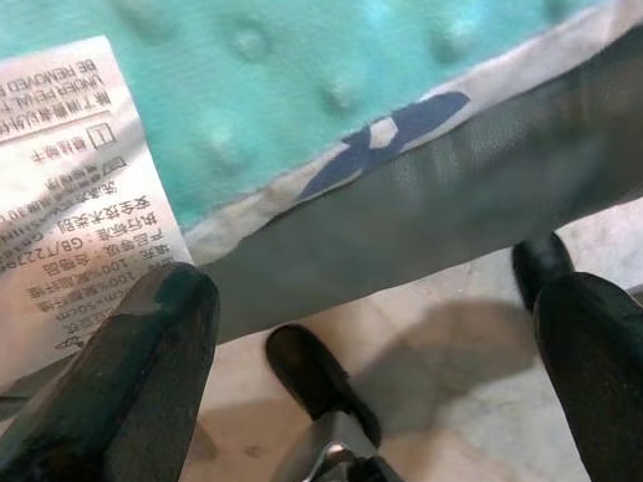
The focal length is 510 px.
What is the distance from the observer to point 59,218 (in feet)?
0.340

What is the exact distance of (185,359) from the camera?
81 millimetres

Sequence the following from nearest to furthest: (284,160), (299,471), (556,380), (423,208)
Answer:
(556,380)
(284,160)
(423,208)
(299,471)

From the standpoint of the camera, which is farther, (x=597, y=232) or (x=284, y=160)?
(x=597, y=232)

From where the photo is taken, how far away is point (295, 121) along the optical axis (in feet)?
0.391

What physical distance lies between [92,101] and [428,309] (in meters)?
0.576

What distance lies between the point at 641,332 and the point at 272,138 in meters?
0.083

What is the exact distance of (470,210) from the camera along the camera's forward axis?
197 mm

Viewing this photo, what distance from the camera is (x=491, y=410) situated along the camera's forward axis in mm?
644

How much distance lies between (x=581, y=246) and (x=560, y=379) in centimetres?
60.0

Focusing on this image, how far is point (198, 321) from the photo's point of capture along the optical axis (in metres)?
0.087

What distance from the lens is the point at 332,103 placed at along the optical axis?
0.119 metres

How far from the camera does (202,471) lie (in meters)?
0.662

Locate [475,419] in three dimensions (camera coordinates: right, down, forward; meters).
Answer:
(0.201, 0.233, 0.646)

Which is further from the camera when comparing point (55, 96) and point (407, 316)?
point (407, 316)

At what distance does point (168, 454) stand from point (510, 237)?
0.181 metres

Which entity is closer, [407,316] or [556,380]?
[556,380]

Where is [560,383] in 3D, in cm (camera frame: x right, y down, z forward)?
(4.5, 2.7, 9.2)

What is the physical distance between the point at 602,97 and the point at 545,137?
23mm

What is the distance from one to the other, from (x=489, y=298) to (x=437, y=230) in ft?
1.546

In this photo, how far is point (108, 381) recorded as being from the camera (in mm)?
64

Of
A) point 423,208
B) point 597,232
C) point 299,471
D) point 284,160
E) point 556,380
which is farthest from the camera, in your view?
point 597,232

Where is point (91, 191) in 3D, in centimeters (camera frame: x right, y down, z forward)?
(-4.6, -1.0, 10.5)
